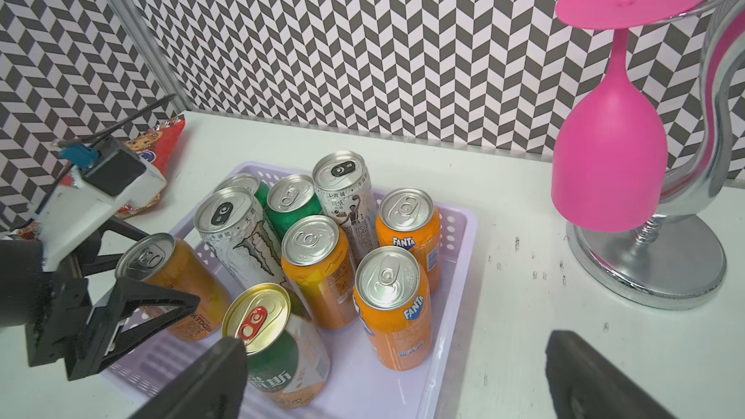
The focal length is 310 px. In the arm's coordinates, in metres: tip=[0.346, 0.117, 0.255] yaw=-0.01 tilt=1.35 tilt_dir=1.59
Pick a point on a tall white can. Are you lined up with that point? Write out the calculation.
Tall white can: at (235, 231)
Going straight down, the gripper lands: below the picture
Gap right in the picture ≈ -0.146 m
Gap up in the picture ≈ 0.141 m
Picture right, in the arm's axes = (cos(yaw), sin(yaw)) = (cos(-0.01), sin(-0.01)) = (1.000, -0.010)
Picture up, in the arm's axes = (-sin(yaw), cos(yaw)) = (0.010, 1.000)
Move = gap right · picture right + gap up · picture up = -0.146 · (1.000, -0.010) + 0.141 · (0.010, 1.000) = (-0.145, 0.142) m
Goal = tip + move = (0.346, 0.117) + (-0.145, 0.142) = (0.201, 0.259) m
Distance to move = √((-0.145)² + 0.142²) = 0.203 m
Lined up (within 0.02 m)? 0.203 ≥ 0.02, so no
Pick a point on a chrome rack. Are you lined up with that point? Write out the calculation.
Chrome rack: at (660, 260)
Going straight down, the gripper lands: below the picture
Gap right in the picture ≈ 0.276 m
Gap up in the picture ≈ 0.162 m
Picture right, in the arm's axes = (cos(yaw), sin(yaw)) = (cos(-0.01), sin(-0.01)) = (1.000, -0.010)
Picture up, in the arm's axes = (-sin(yaw), cos(yaw)) = (0.010, 1.000)
Move = gap right · picture right + gap up · picture up = 0.276 · (1.000, -0.010) + 0.162 · (0.010, 1.000) = (0.278, 0.159) m
Goal = tip + move = (0.346, 0.117) + (0.278, 0.159) = (0.624, 0.276) m
Distance to move = √(0.278² + 0.159²) = 0.320 m
Lined up (within 0.02 m)? 0.320 ≥ 0.02, so no
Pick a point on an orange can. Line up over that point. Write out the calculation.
Orange can: at (185, 285)
Going straight down, the gripper lands: below the picture
Gap right in the picture ≈ -0.219 m
Gap up in the picture ≈ 0.129 m
Picture right, in the arm's axes = (cos(yaw), sin(yaw)) = (cos(-0.01), sin(-0.01)) = (1.000, -0.010)
Picture up, in the arm's axes = (-sin(yaw), cos(yaw)) = (0.010, 1.000)
Move = gap right · picture right + gap up · picture up = -0.219 · (1.000, -0.010) + 0.129 · (0.010, 1.000) = (-0.218, 0.131) m
Goal = tip + move = (0.346, 0.117) + (-0.218, 0.131) = (0.128, 0.248) m
Distance to move = √((-0.218)² + 0.131²) = 0.254 m
Lined up before the move (within 0.02 m)? 0.254 ≥ 0.02, so no
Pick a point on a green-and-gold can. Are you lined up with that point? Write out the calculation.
Green-and-gold can: at (275, 338)
Going straight down, the gripper lands: below the picture
Gap right in the picture ≈ -0.097 m
Gap up in the picture ≈ 0.062 m
Picture right, in the arm's axes = (cos(yaw), sin(yaw)) = (cos(-0.01), sin(-0.01)) = (1.000, -0.010)
Picture up, in the arm's axes = (-sin(yaw), cos(yaw)) = (0.010, 1.000)
Move = gap right · picture right + gap up · picture up = -0.097 · (1.000, -0.010) + 0.062 · (0.010, 1.000) = (-0.096, 0.063) m
Goal = tip + move = (0.346, 0.117) + (-0.096, 0.063) = (0.250, 0.180) m
Distance to move = √((-0.096)² + 0.063²) = 0.115 m
Lined up (within 0.02 m)? 0.115 ≥ 0.02, so no
